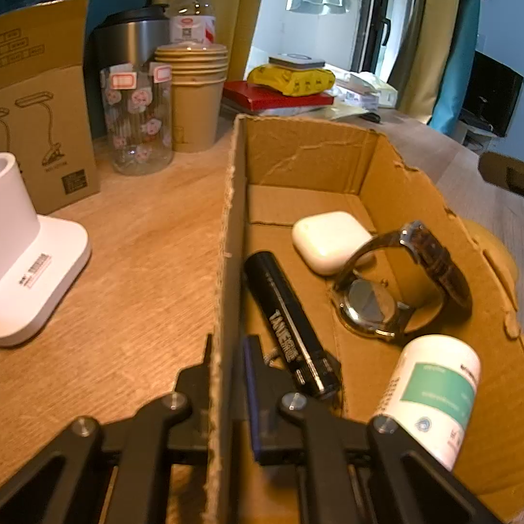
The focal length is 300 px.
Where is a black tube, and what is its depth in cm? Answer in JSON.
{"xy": [287, 321], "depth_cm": 13.6}
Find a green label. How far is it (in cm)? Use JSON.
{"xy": [436, 393], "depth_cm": 7.9}
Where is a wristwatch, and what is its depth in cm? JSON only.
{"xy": [366, 305], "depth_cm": 15.5}
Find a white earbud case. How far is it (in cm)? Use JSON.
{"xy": [328, 242], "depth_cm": 17.3}
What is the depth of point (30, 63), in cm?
12.8
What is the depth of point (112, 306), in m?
0.161
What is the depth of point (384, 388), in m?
0.128
